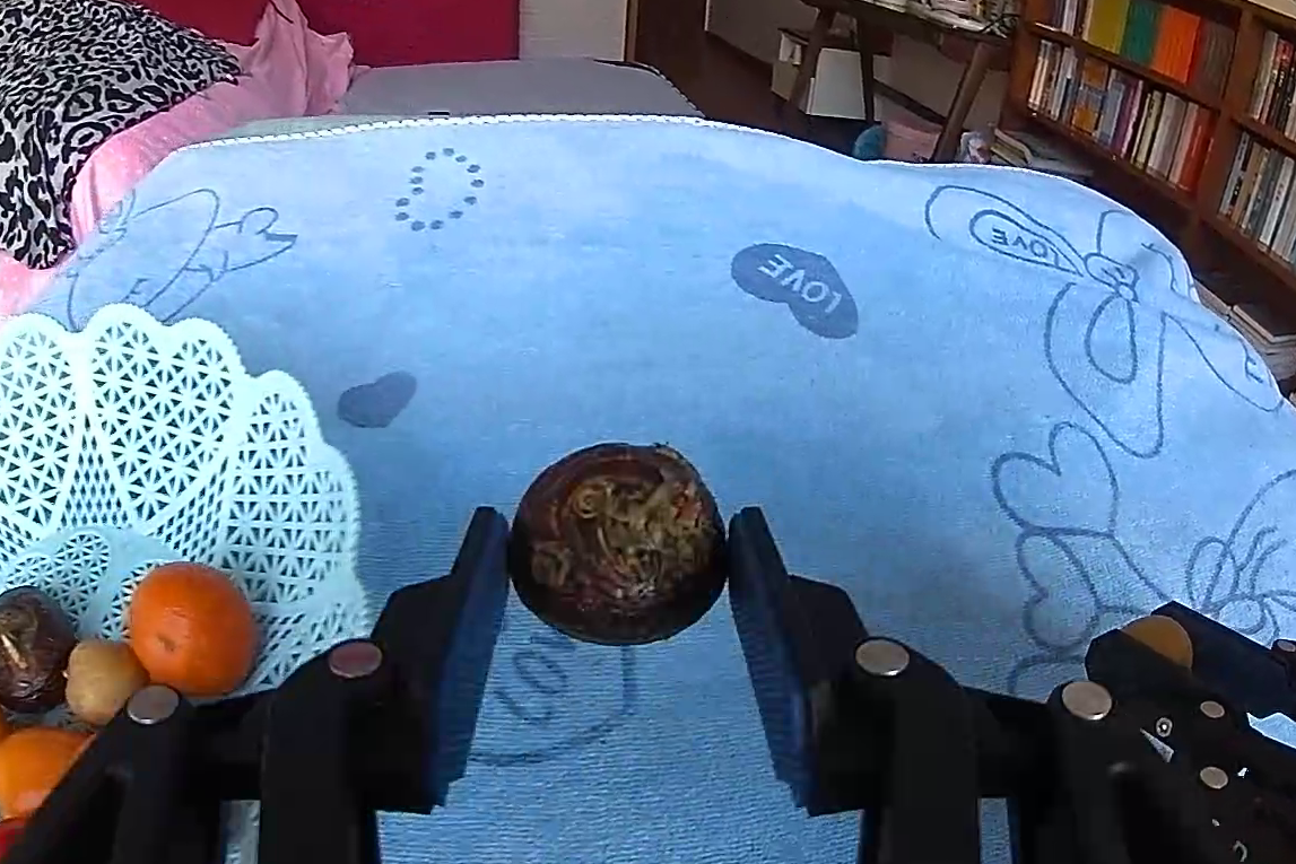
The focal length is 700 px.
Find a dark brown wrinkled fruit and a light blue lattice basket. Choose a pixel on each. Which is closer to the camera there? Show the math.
Dark brown wrinkled fruit: at (618, 544), depth ≈ 11.4 cm
Light blue lattice basket: at (90, 429), depth ≈ 19.9 cm
Depths: 11.4 < 19.9
Closer: dark brown wrinkled fruit
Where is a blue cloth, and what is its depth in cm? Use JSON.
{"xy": [622, 294], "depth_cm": 33.1}
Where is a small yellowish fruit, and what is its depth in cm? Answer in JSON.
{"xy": [104, 680], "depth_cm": 13.3}
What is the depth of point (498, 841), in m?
0.14
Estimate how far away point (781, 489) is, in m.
0.24
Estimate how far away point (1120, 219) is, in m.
0.43
